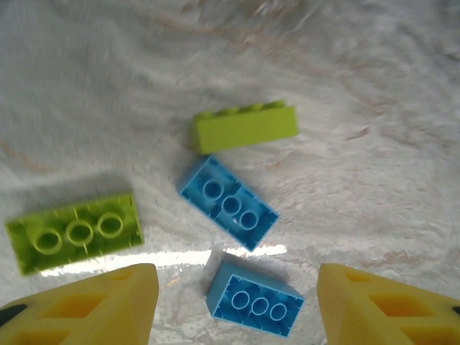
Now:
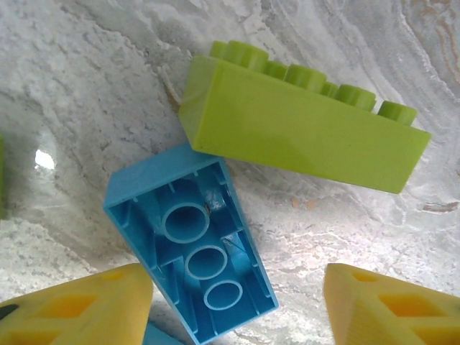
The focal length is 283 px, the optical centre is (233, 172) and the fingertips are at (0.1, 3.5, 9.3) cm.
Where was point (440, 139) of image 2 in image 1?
[328, 101]
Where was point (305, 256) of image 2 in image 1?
[293, 195]
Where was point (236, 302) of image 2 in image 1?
[257, 223]
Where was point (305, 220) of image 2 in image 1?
[280, 174]
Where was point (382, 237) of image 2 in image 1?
[334, 166]
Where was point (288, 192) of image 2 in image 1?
[262, 164]
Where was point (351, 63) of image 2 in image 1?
[256, 92]
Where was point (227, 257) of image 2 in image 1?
[242, 202]
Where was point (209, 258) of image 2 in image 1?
[232, 205]
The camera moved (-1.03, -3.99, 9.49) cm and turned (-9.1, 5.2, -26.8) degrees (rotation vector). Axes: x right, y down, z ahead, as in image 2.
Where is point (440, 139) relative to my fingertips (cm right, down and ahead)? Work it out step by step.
In image 1: (328, 101)
Lens distortion: small
Corrected for the turn = (328, 101) rotated by (9.1, -5.2, 26.8) degrees = (336, 102)
Disparity in x = 336 - 440 = -104 px
Pixels from centre = 336 - 233 = 103 px
Depth = (focal length · move right - pixels from centre · move ahead) / disparity = (283 · (-1.03) - 103 · 9.49) / (-104) = (-291.49 - 977.47) / (-104) = -1268.96 / (-104) = 12.2 cm
Right of the camera ≈ 9.1 cm
Down from the camera ≈ -1.5 cm
From the fingertips = (right, down, depth) - fingertips = (9.1, -1.5, 12.2) - (0.1, 3.5, 9.3) = (9.0, -5.0, 2.9) cm
Between the fingers? no
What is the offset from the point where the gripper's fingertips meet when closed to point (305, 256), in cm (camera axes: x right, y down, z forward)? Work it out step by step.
In image 1: (293, 195)
Lens distortion: small
Corrected for the turn = (293, 195) rotated by (9.1, -5.2, 26.8) degrees = (261, 170)
Disparity in y = 170 - 256 = -86 px
Pixels from centre = 170 - 172 = -2 px
Depth = (focal length · move down - pixels from centre · move ahead) / disparity = (283 · (-3.99) - (-2) · 9.49) / (-86) = (-1129.17 - (-18.98)) / (-86) = -1110.19 / (-86) = 12.9 cm
Right of the camera = (x - centre x) · depth / focal length = (305 - 233) · 12.9 / 283 = 3.3 cm
Down from the camera = (y - centre y) · depth / focal length = (256 - 172) · 12.9 / 283 = 3.8 cm
From the fingertips = (right, down, depth) - fingertips = (3.3, 3.8, 12.9) - (0.1, 3.5, 9.3) = (3.2, 0.3, 3.6) cm
Between the fingers? no
